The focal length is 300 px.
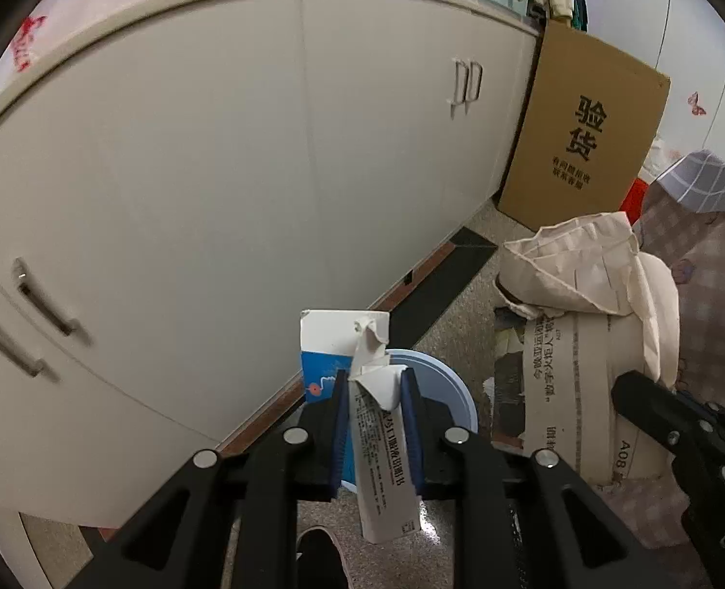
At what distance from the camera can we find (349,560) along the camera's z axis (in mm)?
460

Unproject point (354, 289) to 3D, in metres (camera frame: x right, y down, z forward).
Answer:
(-0.018, -0.011, 0.643)

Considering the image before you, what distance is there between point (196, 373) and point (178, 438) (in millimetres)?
175

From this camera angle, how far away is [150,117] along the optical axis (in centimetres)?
16.8

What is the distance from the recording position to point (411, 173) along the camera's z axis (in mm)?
544

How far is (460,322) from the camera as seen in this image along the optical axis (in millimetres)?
821

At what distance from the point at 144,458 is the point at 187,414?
13.8cm

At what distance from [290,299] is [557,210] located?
3.327 ft

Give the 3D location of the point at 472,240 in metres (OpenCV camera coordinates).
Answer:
(0.395, -0.199, 1.017)

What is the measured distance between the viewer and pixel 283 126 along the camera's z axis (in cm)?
28.4

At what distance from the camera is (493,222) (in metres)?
1.079

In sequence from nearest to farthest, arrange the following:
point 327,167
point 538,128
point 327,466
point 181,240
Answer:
point 327,466
point 181,240
point 327,167
point 538,128

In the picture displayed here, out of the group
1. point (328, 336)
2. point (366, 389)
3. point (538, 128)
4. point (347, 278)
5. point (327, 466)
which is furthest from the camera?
point (538, 128)

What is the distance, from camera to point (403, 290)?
864 millimetres

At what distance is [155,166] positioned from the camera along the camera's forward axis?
20.1cm

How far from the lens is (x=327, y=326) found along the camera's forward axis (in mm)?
139

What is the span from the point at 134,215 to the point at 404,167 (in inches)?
17.64

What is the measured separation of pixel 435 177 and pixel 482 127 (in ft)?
0.765

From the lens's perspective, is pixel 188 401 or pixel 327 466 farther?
pixel 188 401

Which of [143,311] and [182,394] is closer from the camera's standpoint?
[143,311]

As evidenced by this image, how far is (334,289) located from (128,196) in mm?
421

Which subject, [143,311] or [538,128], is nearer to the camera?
[143,311]

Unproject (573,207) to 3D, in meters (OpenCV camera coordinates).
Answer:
(0.771, -0.328, 0.866)
